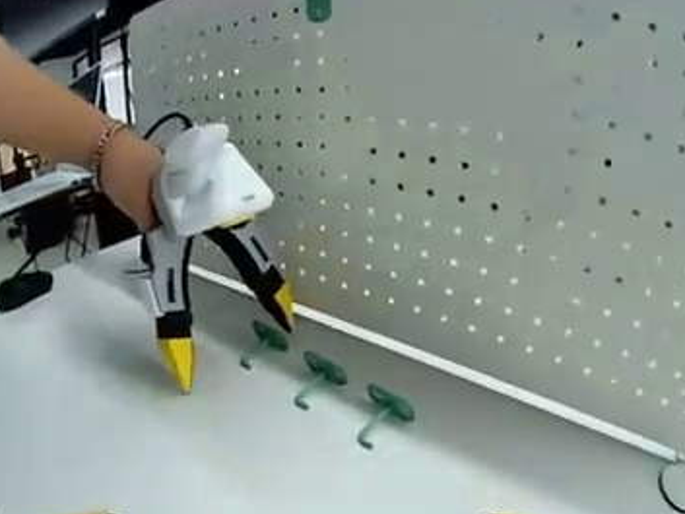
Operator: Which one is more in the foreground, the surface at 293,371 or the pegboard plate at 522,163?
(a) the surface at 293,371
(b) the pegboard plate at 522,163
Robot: b
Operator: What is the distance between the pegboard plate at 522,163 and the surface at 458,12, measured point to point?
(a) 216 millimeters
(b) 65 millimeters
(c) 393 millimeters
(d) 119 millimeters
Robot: d
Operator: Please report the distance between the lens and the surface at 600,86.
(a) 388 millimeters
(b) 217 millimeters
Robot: b
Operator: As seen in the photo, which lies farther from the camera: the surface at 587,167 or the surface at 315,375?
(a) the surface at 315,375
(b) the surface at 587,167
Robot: a
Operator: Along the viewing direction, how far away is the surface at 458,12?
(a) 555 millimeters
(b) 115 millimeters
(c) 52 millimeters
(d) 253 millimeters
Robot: d
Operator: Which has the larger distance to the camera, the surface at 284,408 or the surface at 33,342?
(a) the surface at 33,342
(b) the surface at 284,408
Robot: a
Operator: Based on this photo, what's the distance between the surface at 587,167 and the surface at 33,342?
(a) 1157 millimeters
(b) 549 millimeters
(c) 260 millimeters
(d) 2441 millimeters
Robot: b
